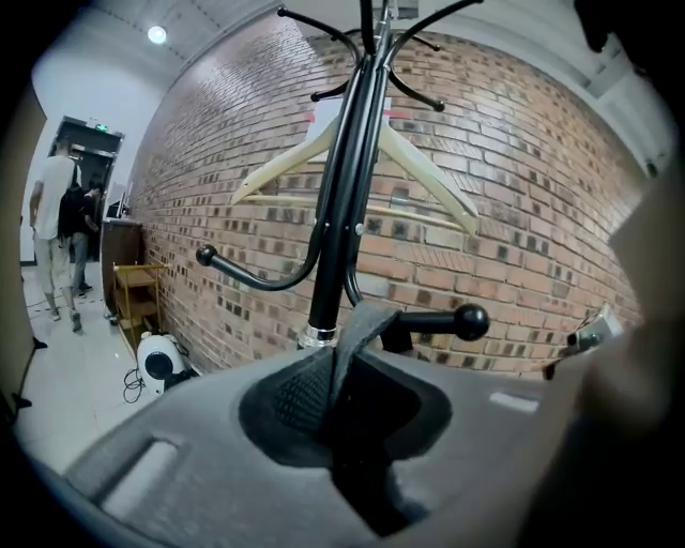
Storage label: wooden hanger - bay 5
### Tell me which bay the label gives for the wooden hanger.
The wooden hanger goes in bay 5.

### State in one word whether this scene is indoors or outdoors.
Indoors

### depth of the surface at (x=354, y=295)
I'd say 14.9cm.

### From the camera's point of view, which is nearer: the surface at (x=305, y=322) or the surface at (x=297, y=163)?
The surface at (x=297, y=163) is closest.

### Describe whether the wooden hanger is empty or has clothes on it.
Empty, with no clothes on it.

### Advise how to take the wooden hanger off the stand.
Grip near the top and lift.

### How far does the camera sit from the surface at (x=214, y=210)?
Its depth is about 62.8cm.

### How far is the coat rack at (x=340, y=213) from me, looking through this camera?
Roughly 14.6cm from the viewpoint.

